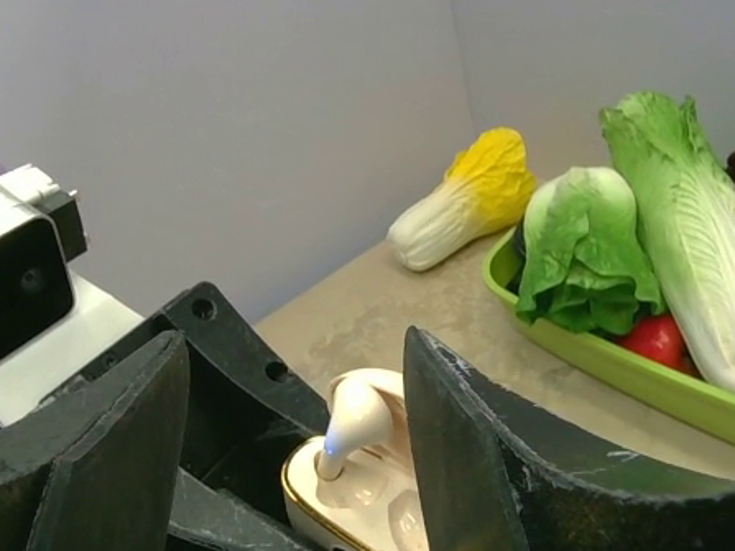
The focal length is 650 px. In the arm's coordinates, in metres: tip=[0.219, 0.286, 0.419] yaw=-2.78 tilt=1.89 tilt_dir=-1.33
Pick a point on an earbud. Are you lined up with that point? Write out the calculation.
Earbud: pixel (360, 418)
Going straight down, the gripper lands at: (321, 409)
Gap right in the image ~ 0.010 m
Gap up in the image ~ -0.007 m
Image right, in the arm's axes = (cos(yaw), sin(yaw)) = (cos(-2.78), sin(-2.78)) = (-0.935, -0.354)
Image up, in the arm's axes = (-sin(yaw), cos(yaw)) = (0.354, -0.935)
Move = gap right * image right + gap up * image up = 0.010 * (-0.935, -0.354) + (-0.007) * (0.354, -0.935) = (-0.012, 0.003) m
Goal = tip + move = (0.219, 0.286) + (-0.012, 0.003) = (0.207, 0.289) m
Length of the move = sqrt((-0.012)**2 + 0.003**2) = 0.012 m
Lined up (within 0.02 m)? 0.012 < 0.02, so yes
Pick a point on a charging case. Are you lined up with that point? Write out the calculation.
Charging case: pixel (360, 513)
Going straight down, the gripper lands at: (321, 409)
Gap right in the image ~ 0.005 m
Gap up in the image ~ -0.021 m
Image right, in the arm's axes = (cos(yaw), sin(yaw)) = (cos(-2.78), sin(-2.78)) = (-0.935, -0.354)
Image up, in the arm's axes = (-sin(yaw), cos(yaw)) = (0.354, -0.935)
Move = gap right * image right + gap up * image up = 0.005 * (-0.935, -0.354) + (-0.021) * (0.354, -0.935) = (-0.012, 0.018) m
Goal = tip + move = (0.219, 0.286) + (-0.012, 0.018) = (0.207, 0.304) m
Length of the move = sqrt((-0.012)**2 + 0.018**2) = 0.022 m
Lined up (within 0.02 m)? 0.022 >= 0.02, so no
